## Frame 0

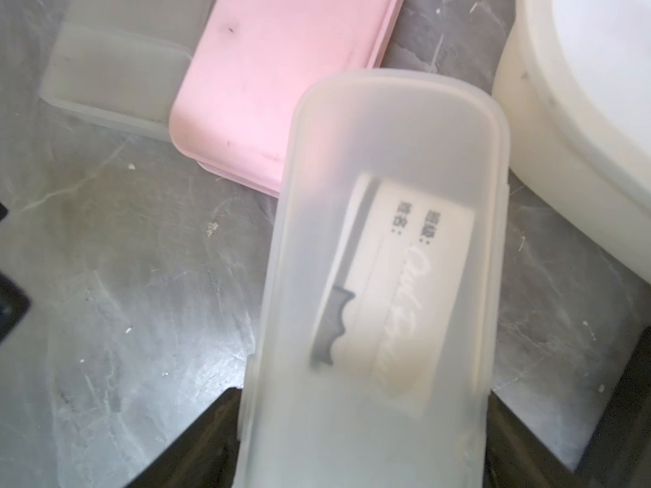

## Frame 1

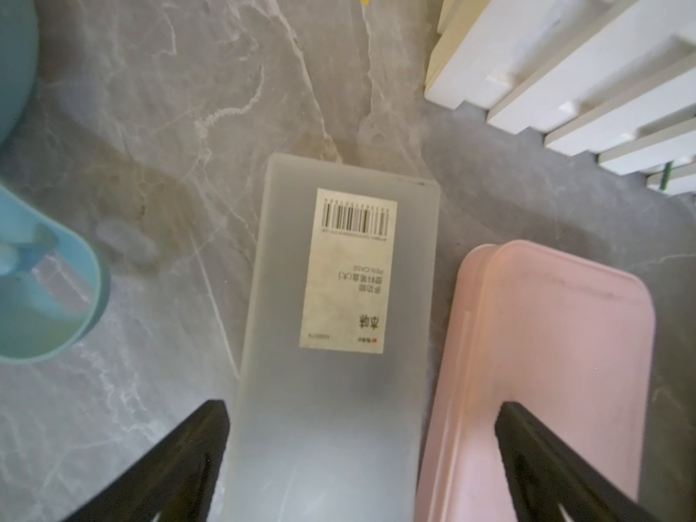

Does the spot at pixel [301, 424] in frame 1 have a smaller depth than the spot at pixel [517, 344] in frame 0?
yes
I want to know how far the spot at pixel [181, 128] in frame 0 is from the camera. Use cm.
about 15.3 cm
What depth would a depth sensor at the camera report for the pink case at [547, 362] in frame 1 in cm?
about 11.9 cm
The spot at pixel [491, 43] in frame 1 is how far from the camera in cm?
about 10.7 cm
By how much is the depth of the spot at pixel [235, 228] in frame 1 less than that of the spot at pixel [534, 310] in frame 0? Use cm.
2.5 cm
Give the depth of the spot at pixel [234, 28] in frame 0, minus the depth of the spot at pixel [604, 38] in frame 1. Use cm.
6.0 cm
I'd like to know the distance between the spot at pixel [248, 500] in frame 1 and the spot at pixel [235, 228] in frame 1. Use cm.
about 9.6 cm
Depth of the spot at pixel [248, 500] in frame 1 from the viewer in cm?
about 10.5 cm
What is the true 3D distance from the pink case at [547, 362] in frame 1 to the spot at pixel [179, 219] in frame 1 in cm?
about 16.5 cm
